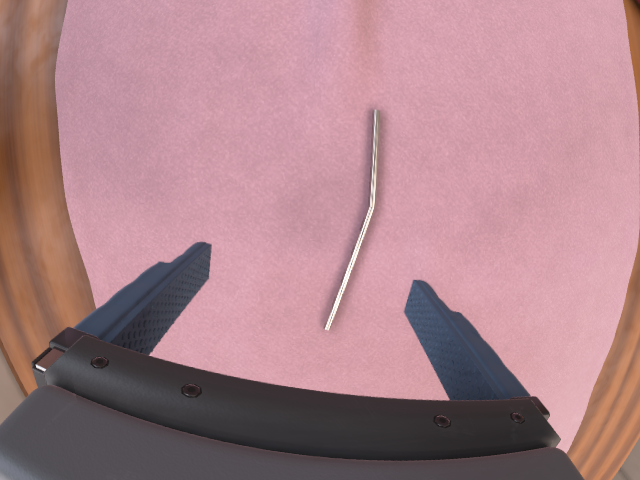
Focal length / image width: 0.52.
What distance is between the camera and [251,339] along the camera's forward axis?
284mm

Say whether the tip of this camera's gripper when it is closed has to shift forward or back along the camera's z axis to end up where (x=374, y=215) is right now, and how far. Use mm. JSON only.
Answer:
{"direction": "forward", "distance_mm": 49}

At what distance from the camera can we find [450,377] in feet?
0.430

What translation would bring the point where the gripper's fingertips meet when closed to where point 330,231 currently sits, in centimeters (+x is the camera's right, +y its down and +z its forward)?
(1.4, -3.2, 5.2)

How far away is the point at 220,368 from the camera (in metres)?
0.293

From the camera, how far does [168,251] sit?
262 mm

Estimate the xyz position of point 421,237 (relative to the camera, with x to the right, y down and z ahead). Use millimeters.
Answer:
(82, -2, 259)

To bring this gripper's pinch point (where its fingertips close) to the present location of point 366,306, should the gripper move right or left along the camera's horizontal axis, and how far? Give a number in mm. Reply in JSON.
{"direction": "right", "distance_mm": 45}

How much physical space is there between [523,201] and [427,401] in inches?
9.68

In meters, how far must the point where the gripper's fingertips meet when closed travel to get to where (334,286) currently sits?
0.068

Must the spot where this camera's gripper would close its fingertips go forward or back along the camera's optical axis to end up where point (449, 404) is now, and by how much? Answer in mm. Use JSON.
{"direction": "back", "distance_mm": 132}

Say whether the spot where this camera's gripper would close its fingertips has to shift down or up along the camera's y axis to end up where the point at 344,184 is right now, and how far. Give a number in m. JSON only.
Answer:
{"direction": "up", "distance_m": 0.067}

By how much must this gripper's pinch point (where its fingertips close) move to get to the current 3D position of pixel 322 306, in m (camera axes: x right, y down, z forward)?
(0.008, 0.031, 0.069)

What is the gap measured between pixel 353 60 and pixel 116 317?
21.7 cm

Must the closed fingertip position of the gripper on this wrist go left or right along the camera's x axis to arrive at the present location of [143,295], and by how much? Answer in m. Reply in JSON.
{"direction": "left", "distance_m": 0.064}

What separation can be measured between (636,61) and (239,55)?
42.2cm

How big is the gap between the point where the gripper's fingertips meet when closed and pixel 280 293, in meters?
0.073

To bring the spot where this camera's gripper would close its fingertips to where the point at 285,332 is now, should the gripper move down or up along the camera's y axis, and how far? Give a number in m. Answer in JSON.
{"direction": "down", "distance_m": 0.056}

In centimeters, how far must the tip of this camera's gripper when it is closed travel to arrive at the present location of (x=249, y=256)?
7.7

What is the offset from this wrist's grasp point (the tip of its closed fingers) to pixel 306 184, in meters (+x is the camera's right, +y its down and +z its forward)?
(-0.004, -0.067, 0.043)
